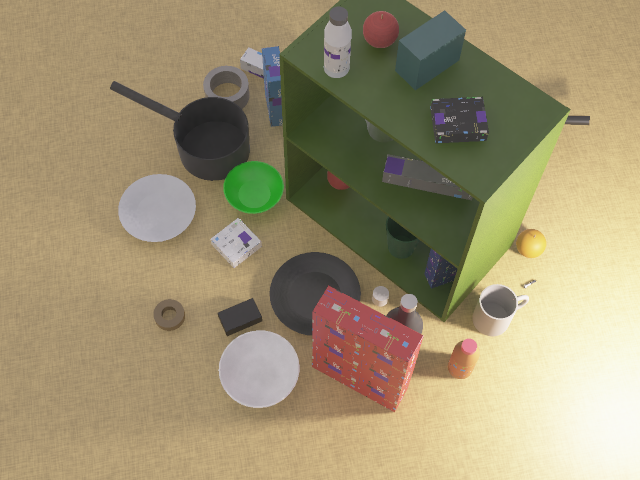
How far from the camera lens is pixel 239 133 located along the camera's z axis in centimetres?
221.0

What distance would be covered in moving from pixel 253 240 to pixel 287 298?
0.151m

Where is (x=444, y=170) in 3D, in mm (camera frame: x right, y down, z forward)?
(207, -116, 1558)

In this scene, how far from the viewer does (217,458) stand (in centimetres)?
186.8

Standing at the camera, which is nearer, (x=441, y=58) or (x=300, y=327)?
(x=441, y=58)

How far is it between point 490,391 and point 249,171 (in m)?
0.729

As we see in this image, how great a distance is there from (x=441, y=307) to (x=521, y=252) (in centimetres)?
21.8

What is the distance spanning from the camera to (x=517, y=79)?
164.3 cm

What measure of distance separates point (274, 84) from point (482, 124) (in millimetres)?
650

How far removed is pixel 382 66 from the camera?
1653 millimetres

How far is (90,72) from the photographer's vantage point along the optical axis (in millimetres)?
2291

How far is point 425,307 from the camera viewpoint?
201.6 cm

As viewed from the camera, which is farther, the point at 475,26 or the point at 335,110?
the point at 475,26

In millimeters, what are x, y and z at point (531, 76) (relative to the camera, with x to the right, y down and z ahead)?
(520, -402, 2297)

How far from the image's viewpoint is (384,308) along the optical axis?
201.7cm

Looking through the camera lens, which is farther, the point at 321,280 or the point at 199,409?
the point at 321,280

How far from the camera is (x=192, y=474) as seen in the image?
6.080 ft
